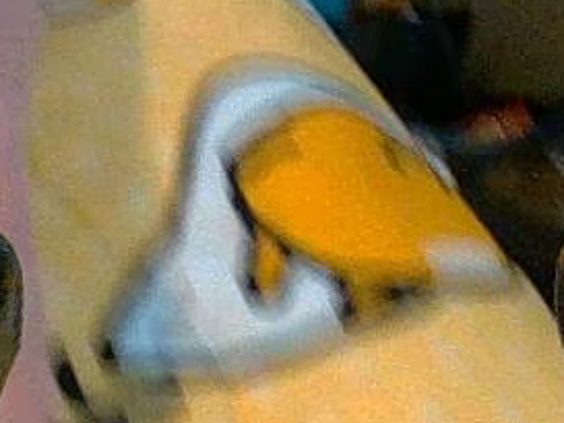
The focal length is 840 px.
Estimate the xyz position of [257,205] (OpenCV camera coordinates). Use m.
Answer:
(-0.010, -0.002, 0.310)

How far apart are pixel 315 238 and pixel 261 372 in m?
0.070

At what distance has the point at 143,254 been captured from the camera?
0.900 feet

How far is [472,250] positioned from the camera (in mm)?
333

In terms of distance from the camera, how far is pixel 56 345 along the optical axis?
23.9 centimetres

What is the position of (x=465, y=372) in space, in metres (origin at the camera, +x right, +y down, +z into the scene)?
(0.058, 0.051, 0.273)

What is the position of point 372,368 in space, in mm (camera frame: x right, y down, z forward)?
(27, 47, 257)

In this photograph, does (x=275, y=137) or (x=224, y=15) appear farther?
(x=224, y=15)

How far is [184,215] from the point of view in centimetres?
29.6

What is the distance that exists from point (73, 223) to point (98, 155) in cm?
3.9

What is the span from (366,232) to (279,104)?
3.28 inches

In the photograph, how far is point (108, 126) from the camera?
0.321 metres

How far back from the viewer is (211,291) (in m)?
0.269

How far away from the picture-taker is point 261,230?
29.9cm

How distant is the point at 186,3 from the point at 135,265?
21.0cm

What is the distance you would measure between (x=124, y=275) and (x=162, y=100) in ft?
0.348

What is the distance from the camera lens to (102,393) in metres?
0.230

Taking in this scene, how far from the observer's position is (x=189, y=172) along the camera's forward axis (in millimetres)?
314

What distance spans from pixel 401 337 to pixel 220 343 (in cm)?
6.0
